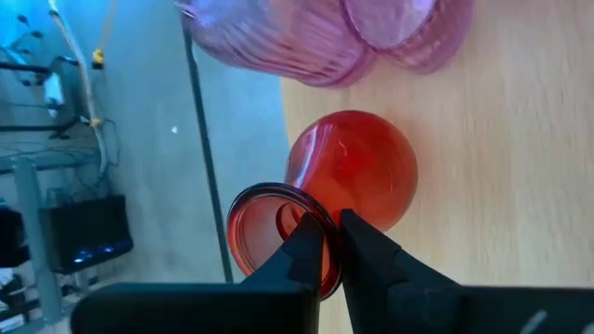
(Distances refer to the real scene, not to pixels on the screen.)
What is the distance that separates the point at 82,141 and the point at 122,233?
3.113 ft

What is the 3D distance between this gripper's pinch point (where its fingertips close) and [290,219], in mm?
13

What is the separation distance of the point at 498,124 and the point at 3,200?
11.194ft

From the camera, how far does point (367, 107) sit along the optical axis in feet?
0.606

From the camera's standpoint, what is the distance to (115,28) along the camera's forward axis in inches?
83.88

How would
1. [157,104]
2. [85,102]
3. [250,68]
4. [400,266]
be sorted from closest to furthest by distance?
[400,266], [250,68], [157,104], [85,102]

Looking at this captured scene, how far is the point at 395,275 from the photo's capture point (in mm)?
62

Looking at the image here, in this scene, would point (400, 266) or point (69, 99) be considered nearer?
point (400, 266)

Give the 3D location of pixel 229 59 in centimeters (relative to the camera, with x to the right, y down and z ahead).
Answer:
(-3.0, -4.7, 12.7)

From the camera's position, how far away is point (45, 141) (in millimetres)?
2662

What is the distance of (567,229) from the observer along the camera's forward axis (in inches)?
5.44

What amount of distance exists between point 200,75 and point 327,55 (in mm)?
1738

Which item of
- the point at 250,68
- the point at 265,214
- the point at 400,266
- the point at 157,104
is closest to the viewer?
the point at 400,266

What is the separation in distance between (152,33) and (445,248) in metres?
2.214

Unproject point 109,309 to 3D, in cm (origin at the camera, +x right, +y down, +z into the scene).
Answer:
(-2.3, 1.7, 3.5)

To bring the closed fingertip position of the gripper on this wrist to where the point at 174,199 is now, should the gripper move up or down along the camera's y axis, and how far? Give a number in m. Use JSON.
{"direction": "down", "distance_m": 0.174}

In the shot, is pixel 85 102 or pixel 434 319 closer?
pixel 434 319

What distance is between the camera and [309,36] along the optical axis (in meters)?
0.125

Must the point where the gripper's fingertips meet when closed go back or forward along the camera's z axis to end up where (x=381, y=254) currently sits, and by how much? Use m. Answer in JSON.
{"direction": "back", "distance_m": 0.038}

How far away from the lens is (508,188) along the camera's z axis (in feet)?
0.489

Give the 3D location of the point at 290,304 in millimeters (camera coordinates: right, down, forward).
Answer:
(-1, 16, 35)

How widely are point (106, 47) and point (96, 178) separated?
41.30 inches

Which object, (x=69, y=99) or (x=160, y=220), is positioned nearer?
(x=160, y=220)

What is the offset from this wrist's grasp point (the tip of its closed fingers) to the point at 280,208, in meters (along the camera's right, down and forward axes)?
(-0.017, -0.005, 0.002)

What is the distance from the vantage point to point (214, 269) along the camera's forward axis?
1853 mm

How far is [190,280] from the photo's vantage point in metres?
2.014

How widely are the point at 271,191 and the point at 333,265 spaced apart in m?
0.032
